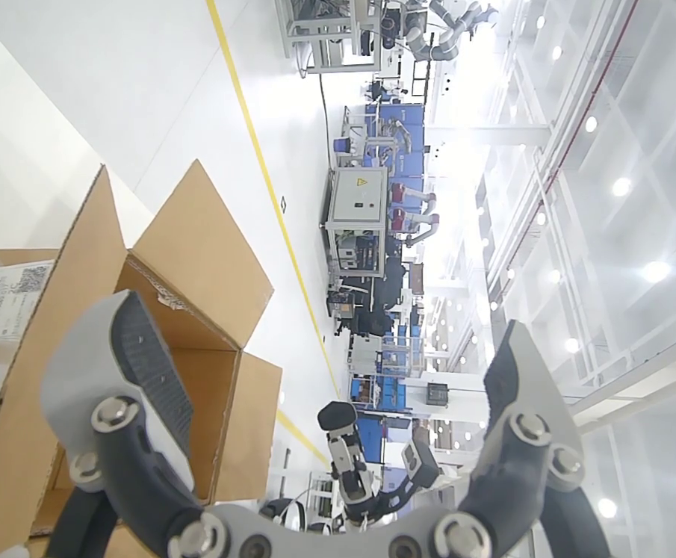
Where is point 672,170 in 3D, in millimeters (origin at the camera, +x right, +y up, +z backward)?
(3486, 1135, -3591)

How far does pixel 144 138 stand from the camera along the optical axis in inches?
58.26

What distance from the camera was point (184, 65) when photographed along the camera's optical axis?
1744mm

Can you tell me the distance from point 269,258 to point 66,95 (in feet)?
6.222

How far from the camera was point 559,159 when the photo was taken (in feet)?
18.370

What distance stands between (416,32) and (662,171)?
3.018m

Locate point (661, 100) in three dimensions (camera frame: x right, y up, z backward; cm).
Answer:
(350.7, 194.2, -374.5)

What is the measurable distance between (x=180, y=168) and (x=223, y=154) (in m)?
0.468

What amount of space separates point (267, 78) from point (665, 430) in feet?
16.716

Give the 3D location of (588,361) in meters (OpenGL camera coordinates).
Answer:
(3.420, -1.125, -4.704)

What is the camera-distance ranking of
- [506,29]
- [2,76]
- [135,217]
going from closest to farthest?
[2,76] → [135,217] → [506,29]

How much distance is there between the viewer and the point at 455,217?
6955mm

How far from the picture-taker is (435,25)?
4.016 m

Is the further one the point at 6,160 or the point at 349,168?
the point at 349,168

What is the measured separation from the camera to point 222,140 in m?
2.148

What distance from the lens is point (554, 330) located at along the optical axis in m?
5.588

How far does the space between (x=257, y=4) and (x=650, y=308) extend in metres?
4.795

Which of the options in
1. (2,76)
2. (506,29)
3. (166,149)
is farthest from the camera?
(506,29)

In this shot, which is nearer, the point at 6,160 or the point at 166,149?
the point at 6,160

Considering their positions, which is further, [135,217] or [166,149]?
[166,149]

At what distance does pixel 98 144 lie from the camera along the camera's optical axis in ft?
4.093

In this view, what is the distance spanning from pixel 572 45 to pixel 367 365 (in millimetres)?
5971

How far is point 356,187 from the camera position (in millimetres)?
5237
